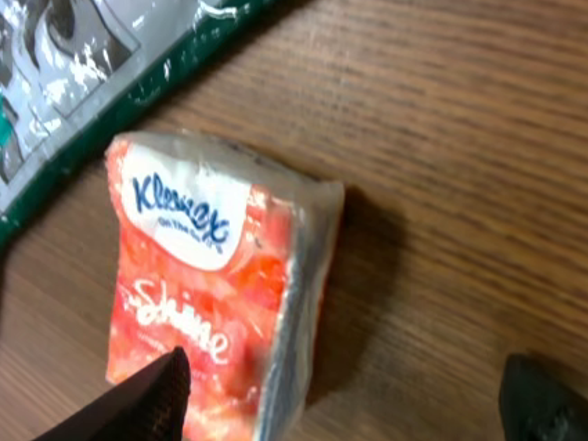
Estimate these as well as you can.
Of the green packet at pixel column 74, row 46 and the orange-red Kleenex tissue pack at pixel column 212, row 295, the more remote from the camera is the green packet.
The range from the camera to point column 134, row 80 is 12 centimetres.
The 3D distance between the green packet at pixel column 74, row 46 and the orange-red Kleenex tissue pack at pixel column 212, row 295 comes to 8 centimetres.
The estimated depth of point column 482, row 426 from the camera is 10 centimetres.
Seen from the camera, point column 281, row 60 lies at a depth of 11 centimetres.
The estimated distance from point column 361, row 331 to point column 397, row 28 is 7 centimetres.
The distance between the lens and point column 350, row 51 is 10 centimetres.
The z-distance from the camera to point column 567, row 25 is 8 centimetres.
